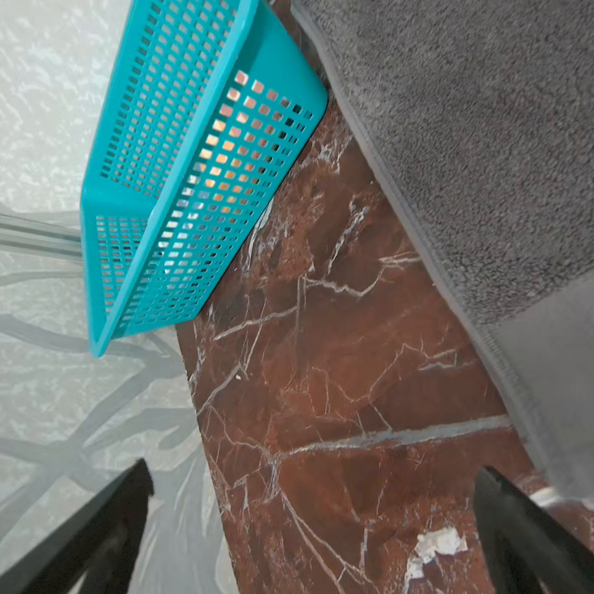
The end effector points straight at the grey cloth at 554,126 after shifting 12.1 cm to the right and 8.4 cm up.
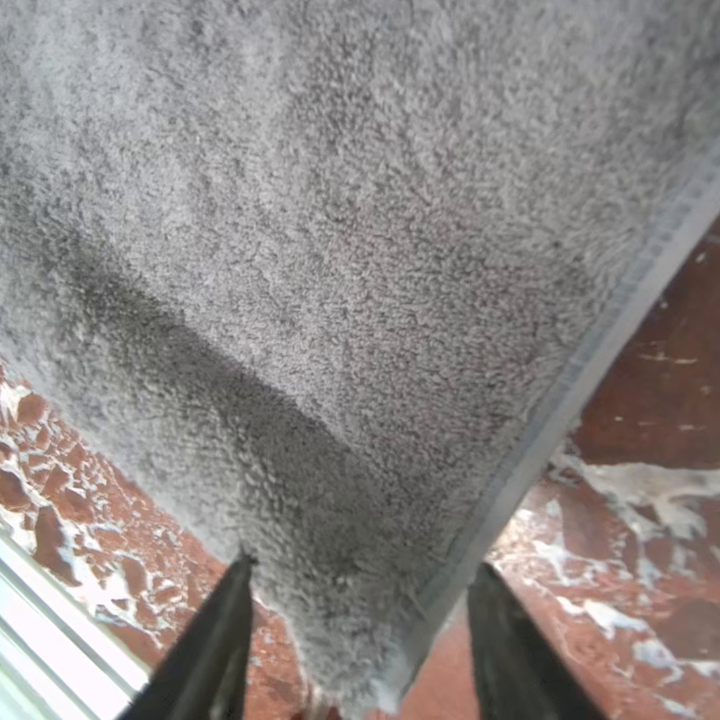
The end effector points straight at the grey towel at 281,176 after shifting 1.8 cm to the left and 6.7 cm up.
